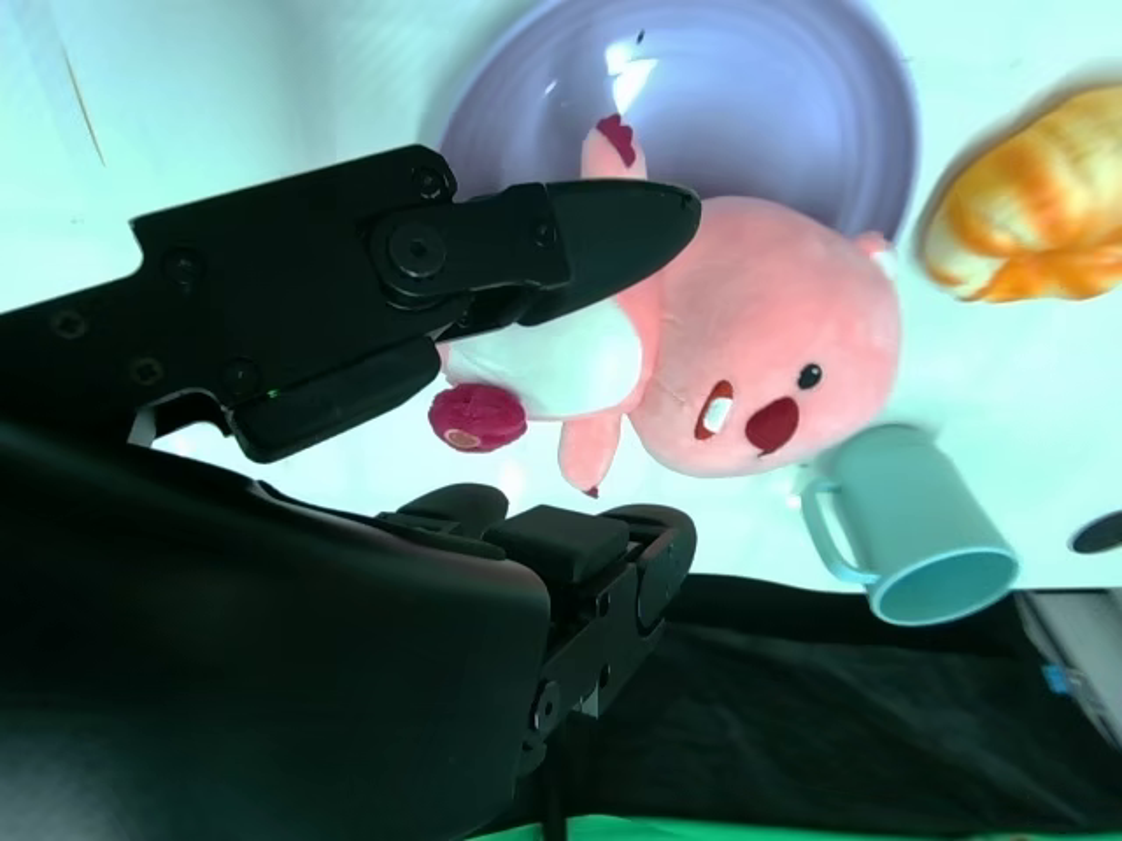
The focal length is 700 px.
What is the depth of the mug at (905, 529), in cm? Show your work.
Physical size ≈ 8.6 cm
Edges: (837, 577), (966, 487)
Size in pixels = √((966 - 837)² + (577 - 487)²) = 157 px
Distance = focal length × physical size / size in pixels = 700 × 8.6 / 157 = 38.3 cm
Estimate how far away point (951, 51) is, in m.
0.26
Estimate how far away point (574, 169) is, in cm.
27.8
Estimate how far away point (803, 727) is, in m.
0.74
